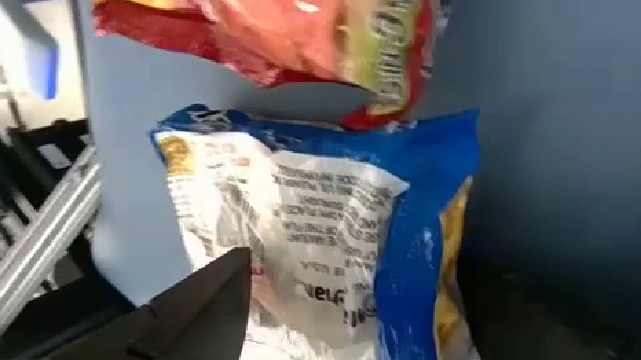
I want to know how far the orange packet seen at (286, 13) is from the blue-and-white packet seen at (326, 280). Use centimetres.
approximately 5.0 centimetres
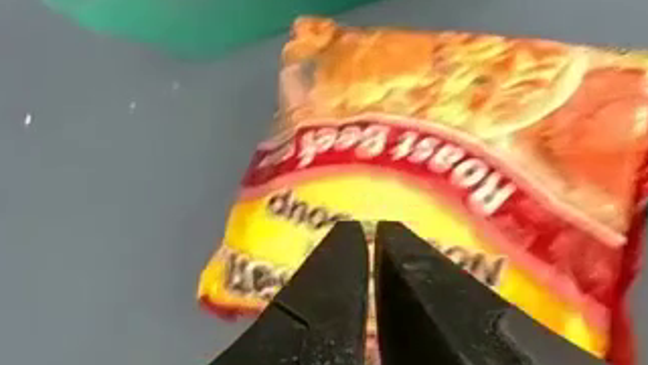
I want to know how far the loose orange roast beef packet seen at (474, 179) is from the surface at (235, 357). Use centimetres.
approximately 10.8 centimetres
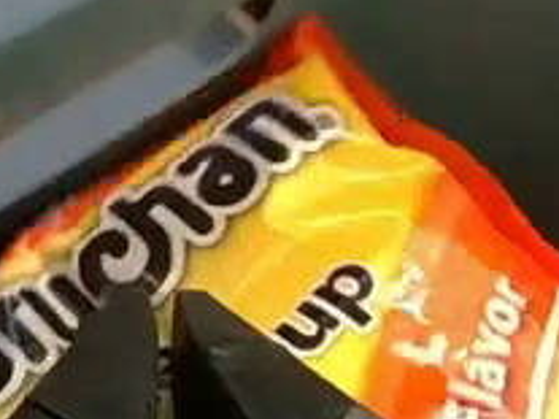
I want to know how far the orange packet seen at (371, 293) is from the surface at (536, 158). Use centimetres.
approximately 7.5 centimetres
